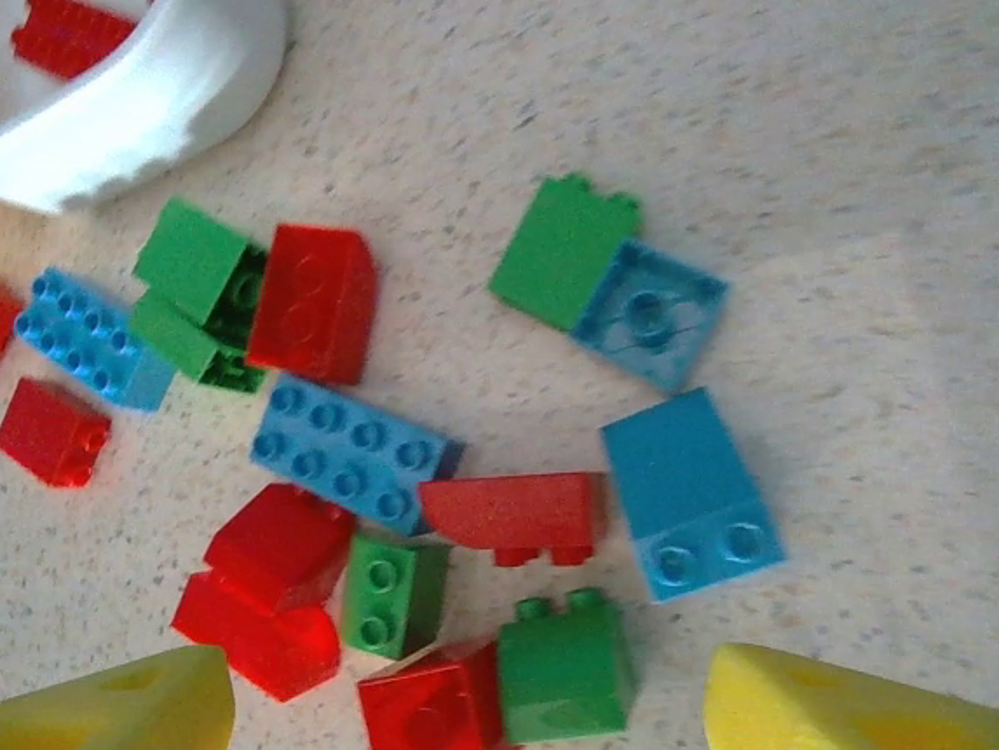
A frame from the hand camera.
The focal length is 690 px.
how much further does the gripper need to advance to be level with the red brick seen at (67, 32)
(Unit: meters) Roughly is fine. 0.24 meters
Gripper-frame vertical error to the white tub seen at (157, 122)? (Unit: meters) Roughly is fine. up: 0.06 meters
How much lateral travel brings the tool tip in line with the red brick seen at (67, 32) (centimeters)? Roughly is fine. left: 15 centimeters
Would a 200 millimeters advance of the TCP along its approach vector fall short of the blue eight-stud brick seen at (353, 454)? no
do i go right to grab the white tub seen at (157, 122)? no
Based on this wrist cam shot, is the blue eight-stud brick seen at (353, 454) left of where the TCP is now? yes
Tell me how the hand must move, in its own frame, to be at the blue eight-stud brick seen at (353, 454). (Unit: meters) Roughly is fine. left: 0.03 meters, down: 0.03 meters and forward: 0.12 meters
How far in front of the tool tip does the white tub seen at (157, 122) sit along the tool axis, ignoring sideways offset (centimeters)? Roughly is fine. 18 centimeters
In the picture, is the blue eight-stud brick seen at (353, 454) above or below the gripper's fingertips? above
